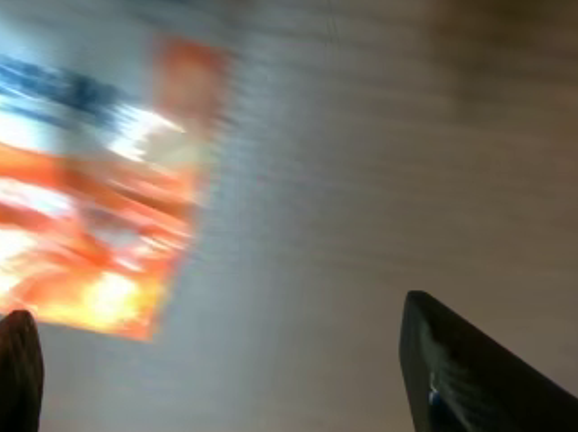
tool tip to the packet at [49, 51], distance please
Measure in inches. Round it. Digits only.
2
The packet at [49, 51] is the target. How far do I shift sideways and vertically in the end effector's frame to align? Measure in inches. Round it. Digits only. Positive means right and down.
(-1, -2)
